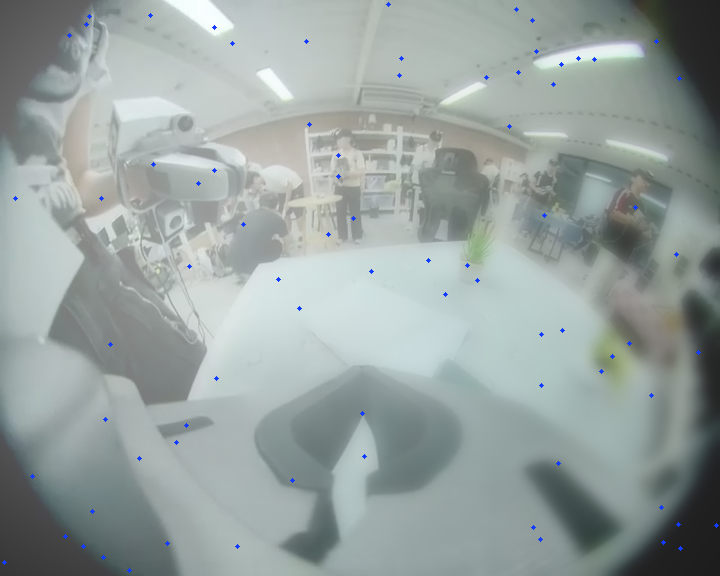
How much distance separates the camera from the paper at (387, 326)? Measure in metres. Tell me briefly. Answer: I'd say 0.24 m.
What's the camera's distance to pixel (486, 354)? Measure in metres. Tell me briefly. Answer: I'd estimate 0.19 m.
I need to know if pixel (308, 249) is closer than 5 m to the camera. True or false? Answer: True.
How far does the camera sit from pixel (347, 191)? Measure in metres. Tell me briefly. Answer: Close to 2.18 m.
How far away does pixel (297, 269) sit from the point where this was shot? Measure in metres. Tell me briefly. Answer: 0.39 m or so.
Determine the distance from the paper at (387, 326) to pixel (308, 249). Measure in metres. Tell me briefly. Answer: It comes to 2.34 m.
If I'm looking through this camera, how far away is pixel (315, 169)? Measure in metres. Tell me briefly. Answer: Roughly 3.52 m.
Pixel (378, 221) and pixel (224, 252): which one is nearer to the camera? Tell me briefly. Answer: Pixel (224, 252) sits closer.
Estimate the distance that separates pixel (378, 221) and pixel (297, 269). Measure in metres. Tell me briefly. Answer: Approximately 3.56 m.
